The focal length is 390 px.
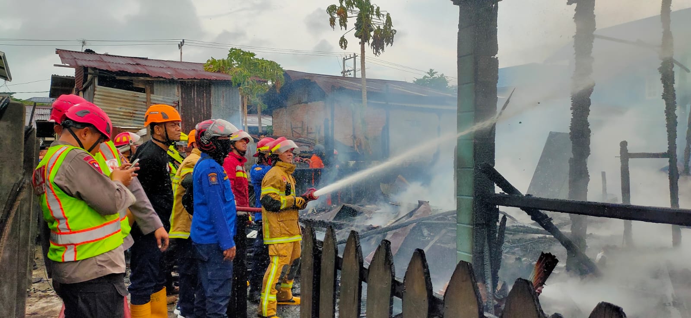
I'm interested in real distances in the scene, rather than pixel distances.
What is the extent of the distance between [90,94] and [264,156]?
16811 mm

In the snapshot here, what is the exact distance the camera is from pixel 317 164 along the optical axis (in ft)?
49.4

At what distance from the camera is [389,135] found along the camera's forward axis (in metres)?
22.2

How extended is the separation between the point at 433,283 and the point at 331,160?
1221 cm

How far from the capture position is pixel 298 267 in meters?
5.18

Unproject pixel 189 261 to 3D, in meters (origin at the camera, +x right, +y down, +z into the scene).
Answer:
(-1.58, 1.04, 3.98)

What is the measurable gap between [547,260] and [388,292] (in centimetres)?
82

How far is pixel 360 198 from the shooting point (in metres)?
13.3

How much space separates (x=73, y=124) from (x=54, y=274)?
3.05 ft

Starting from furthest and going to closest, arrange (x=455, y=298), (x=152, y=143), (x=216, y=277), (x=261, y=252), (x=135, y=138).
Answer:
(x=135, y=138), (x=261, y=252), (x=152, y=143), (x=216, y=277), (x=455, y=298)

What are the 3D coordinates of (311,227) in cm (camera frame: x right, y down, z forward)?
(-24, 48, 272)

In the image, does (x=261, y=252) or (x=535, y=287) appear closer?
(x=535, y=287)

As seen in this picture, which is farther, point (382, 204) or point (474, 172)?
point (382, 204)

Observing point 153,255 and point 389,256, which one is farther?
point 153,255

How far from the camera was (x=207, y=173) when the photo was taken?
3461mm

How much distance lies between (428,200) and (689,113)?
29.8 ft

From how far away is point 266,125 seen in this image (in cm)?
3000

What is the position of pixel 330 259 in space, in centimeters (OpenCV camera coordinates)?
(-10, 66, 258)

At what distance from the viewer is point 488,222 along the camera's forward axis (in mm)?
3619

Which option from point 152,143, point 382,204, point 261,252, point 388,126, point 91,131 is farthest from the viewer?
point 388,126

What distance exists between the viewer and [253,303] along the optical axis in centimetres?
498

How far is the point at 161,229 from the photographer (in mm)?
3451

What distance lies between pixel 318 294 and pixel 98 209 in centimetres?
149
